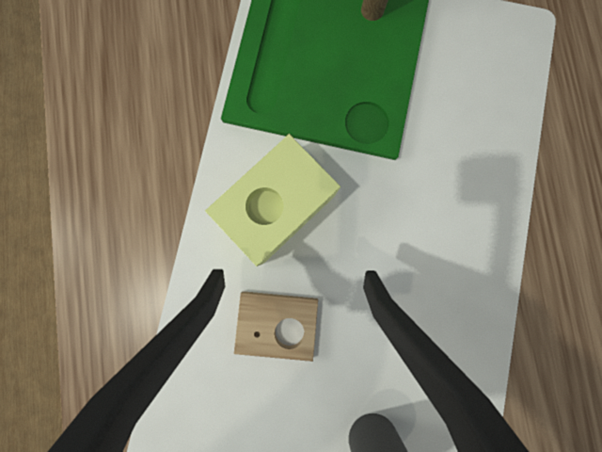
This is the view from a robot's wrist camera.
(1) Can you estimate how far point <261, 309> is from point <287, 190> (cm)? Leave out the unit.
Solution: 9.7
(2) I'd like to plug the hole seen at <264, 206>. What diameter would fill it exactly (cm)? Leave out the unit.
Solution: 2.7
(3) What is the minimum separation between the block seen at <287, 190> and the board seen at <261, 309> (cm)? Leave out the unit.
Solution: 2.4
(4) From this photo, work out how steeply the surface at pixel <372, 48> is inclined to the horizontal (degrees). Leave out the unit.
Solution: 0
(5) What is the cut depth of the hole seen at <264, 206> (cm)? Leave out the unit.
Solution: 1.3
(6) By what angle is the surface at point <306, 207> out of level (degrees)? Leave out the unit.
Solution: 0
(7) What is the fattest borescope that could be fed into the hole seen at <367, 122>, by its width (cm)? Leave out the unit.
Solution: 3.8
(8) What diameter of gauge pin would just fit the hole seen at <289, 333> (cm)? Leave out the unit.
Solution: 2.4
